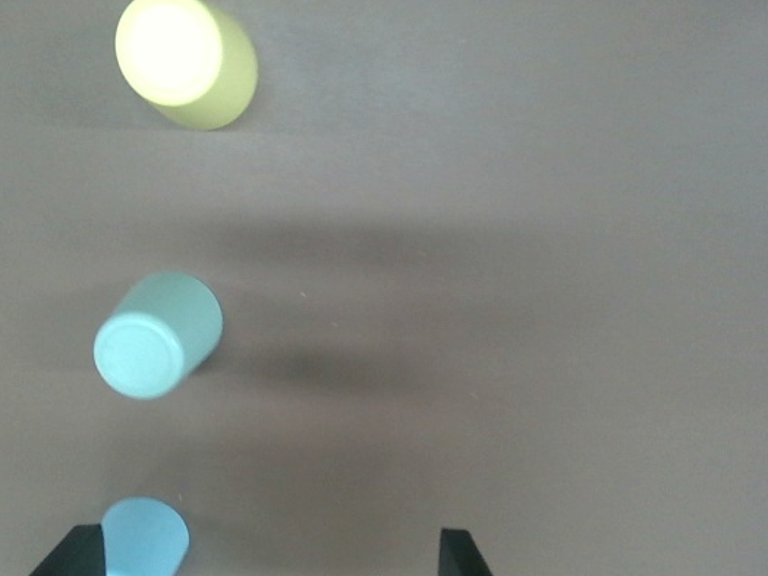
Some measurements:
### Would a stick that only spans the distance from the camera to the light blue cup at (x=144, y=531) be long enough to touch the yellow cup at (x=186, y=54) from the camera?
Yes

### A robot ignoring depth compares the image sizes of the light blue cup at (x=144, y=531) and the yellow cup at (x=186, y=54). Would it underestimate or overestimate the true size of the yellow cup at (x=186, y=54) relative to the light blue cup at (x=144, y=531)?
Overestimate

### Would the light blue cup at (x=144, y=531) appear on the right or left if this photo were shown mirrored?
Right

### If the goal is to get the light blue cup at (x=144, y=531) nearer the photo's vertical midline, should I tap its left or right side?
Left

